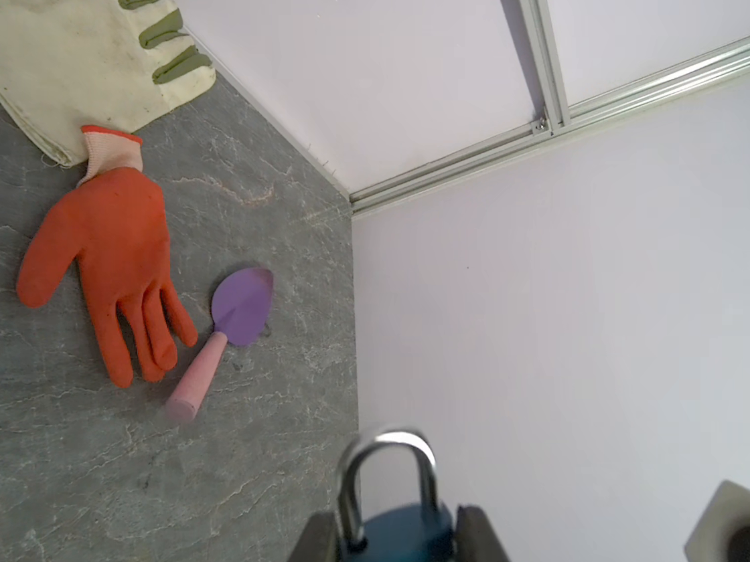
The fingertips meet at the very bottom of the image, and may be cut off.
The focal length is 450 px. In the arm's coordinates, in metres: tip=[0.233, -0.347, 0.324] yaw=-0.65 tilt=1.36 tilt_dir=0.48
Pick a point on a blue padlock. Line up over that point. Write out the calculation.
Blue padlock: pixel (394, 550)
Going straight down, the gripper lands at: (383, 542)
Gap right in the picture ≈ -0.007 m (as if seen from straight overhead; perspective puts the point's pixel right of the landing spot)
Gap up in the picture ≈ -0.003 m
Picture right, in the arm's axes = (cos(yaw), sin(yaw)) = (cos(-0.65), sin(-0.65)) = (0.796, -0.605)
Picture up, in the arm's axes = (-sin(yaw), cos(yaw)) = (0.605, 0.796)
Move = gap right * picture right + gap up * picture up = -0.007 * (0.796, -0.605) + (-0.003) * (0.605, 0.796) = (-0.007, 0.002) m
Goal = tip + move = (0.233, -0.347) + (-0.007, 0.002) = (0.226, -0.345) m
Distance to move = sqrt((-0.007)^2 + 0.002^2) = 0.007 m
Lined up before the move (within 0.02 m)? 0.007 < 0.02, so yes
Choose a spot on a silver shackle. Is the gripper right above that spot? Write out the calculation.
Silver shackle: pixel (367, 442)
Going straight down, the gripper lands at: (383, 542)
Gap right in the picture ≈ -0.017 m
Gap up in the picture ≈ 0.014 m
Picture right, in the arm's axes = (cos(yaw), sin(yaw)) = (cos(-0.65), sin(-0.65)) = (0.796, -0.605)
Picture up, in the arm's axes = (-sin(yaw), cos(yaw)) = (0.605, 0.796)
Move = gap right * picture right + gap up * picture up = -0.017 * (0.796, -0.605) + 0.014 * (0.605, 0.796) = (-0.005, 0.021) m
Goal = tip + move = (0.233, -0.347) + (-0.005, 0.021) = (0.228, -0.326) m
Distance to move = sqrt((-0.005)^2 + 0.021^2) = 0.022 m
Lined up (within 0.02 m)? 0.022 >= 0.02, so no
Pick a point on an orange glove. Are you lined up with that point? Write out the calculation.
Orange glove: pixel (104, 227)
Going straight down, the gripper lands at: (383, 542)
Gap right in the picture ≈ 0.051 m (as if seen from straight overhead; perspective puts the point's pixel left of the landing spot)
Gap up in the picture ≈ 0.235 m
Picture right, in the arm's axes = (cos(yaw), sin(yaw)) = (cos(-0.65), sin(-0.65)) = (0.796, -0.605)
Picture up, in the arm's axes = (-sin(yaw), cos(yaw)) = (0.605, 0.796)
Move = gap right * picture right + gap up * picture up = 0.051 * (0.796, -0.605) + 0.235 * (0.605, 0.796) = (0.183, 0.156) m
Goal = tip + move = (0.233, -0.347) + (0.183, 0.156) = (0.416, -0.191) m
Distance to move = sqrt(0.183^2 + 0.156^2) = 0.240 m
Lined up (within 0.02 m)? 0.240 >= 0.02, so no
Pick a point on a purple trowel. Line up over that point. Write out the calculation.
Purple trowel: pixel (242, 297)
Going straight down, the gripper lands at: (383, 542)
Gap right in the picture ≈ 0.215 m (as if seen from straight overhead; perspective puts the point's pixel left of the landing spot)
Gap up in the picture ≈ 0.272 m
Picture right, in the arm's axes = (cos(yaw), sin(yaw)) = (cos(-0.65), sin(-0.65)) = (0.796, -0.605)
Picture up, in the arm's axes = (-sin(yaw), cos(yaw)) = (0.605, 0.796)
Move = gap right * picture right + gap up * picture up = 0.215 * (0.796, -0.605) + 0.272 * (0.605, 0.796) = (0.336, 0.086) m
Goal = tip + move = (0.233, -0.347) + (0.336, 0.086) = (0.569, -0.261) m
Distance to move = sqrt(0.336^2 + 0.086^2) = 0.347 m
Lined up before the move (within 0.02 m)? 0.347 >= 0.02, so no
